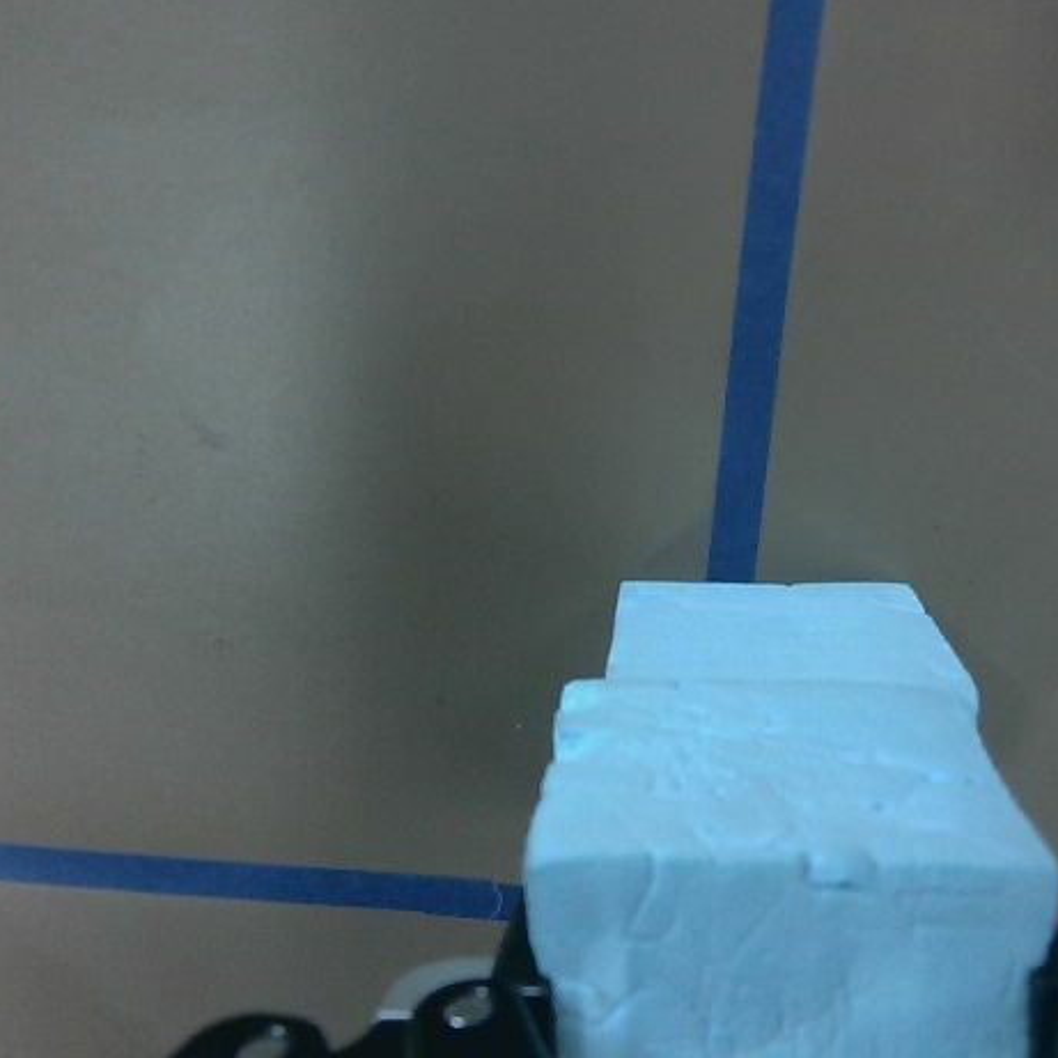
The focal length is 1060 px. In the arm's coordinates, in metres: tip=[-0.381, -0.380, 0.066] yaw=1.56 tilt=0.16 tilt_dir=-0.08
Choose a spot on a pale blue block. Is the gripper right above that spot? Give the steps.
Pale blue block: at (790, 875)
Going straight down, the gripper lands at: (763, 891)
Gap right in the picture ≈ 0.002 m
Gap up in the picture ≈ 0.022 m
Picture right, in the arm's axes = (cos(yaw), sin(yaw)) = (cos(1.56), sin(1.56)) = (0.011, 1.000)
Picture up, in the arm's axes = (-sin(yaw), cos(yaw)) = (-1.000, 0.011)
Move = gap right * picture right + gap up * picture up = 0.002 * (0.011, 1.000) + 0.022 * (-1.000, 0.011) = (-0.022, 0.002) m
New position = tip + move = (-0.381, -0.380) + (-0.022, 0.002) = (-0.403, -0.378) m
Distance to move = sqrt((-0.022)^2 + 0.002^2) = 0.022 m
Lined up (within 0.02 m)? 0.022 >= 0.02, so no
